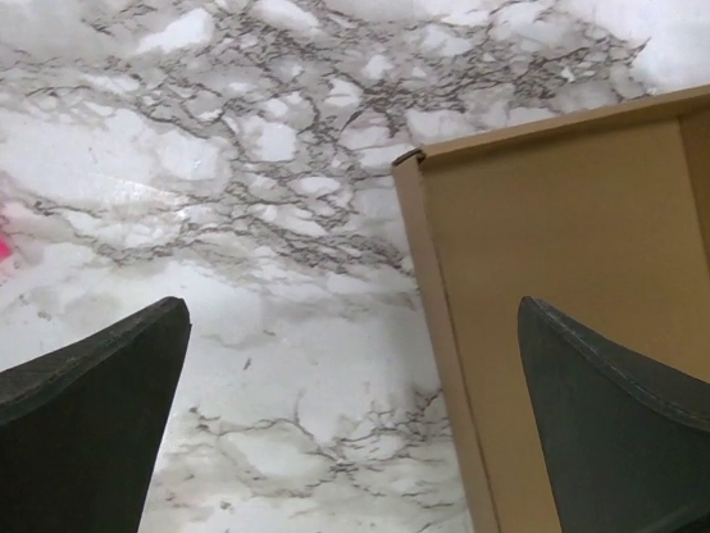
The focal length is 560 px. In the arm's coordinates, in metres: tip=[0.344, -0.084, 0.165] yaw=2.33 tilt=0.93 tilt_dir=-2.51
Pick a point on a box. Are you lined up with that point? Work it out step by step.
Box: pixel (695, 213)
Where the gripper would land, going straight down: (315, 287)
Error right in the image ≈ 0.227 m
Error up in the image ≈ 0.041 m
Image right, in the arm's axes = (cos(yaw), sin(yaw)) = (cos(2.33), sin(2.33)) = (-0.688, 0.725)
Image up, in the arm's axes = (-sin(yaw), cos(yaw)) = (-0.725, -0.688)
Move = error right × image right + error up × image up = 0.227 × (-0.688, 0.725) + 0.041 × (-0.725, -0.688) = (-0.186, 0.136) m
Goal = tip + move = (0.344, -0.084) + (-0.186, 0.136) = (0.158, 0.052) m
Length of the move = √((-0.186)² + 0.136²) = 0.230 m
Lined up (within 0.02 m)? 0.230 ≥ 0.02, so no
